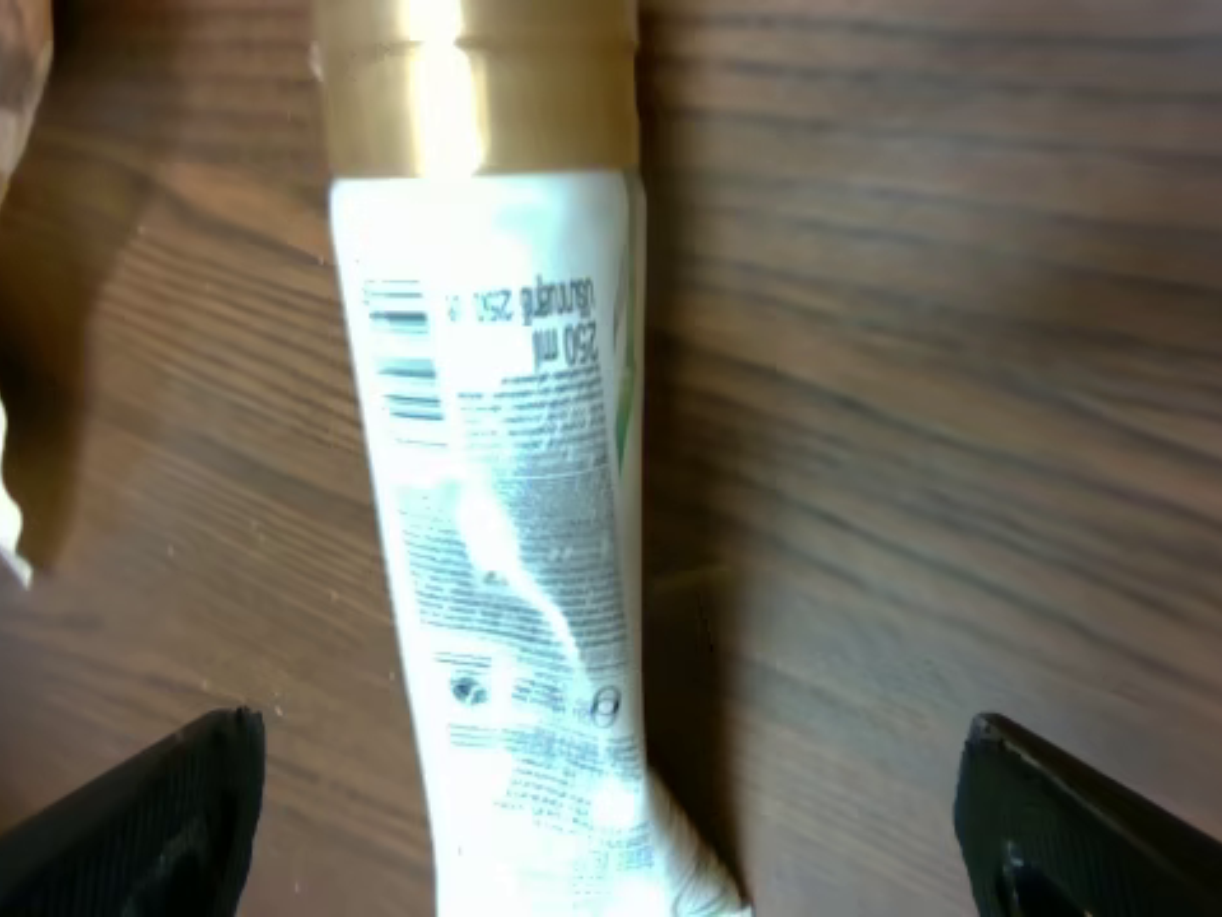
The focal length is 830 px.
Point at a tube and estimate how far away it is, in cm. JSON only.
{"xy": [479, 87], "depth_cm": 11.0}
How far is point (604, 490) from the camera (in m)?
0.130
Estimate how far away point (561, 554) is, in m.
0.130
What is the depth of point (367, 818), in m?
0.253
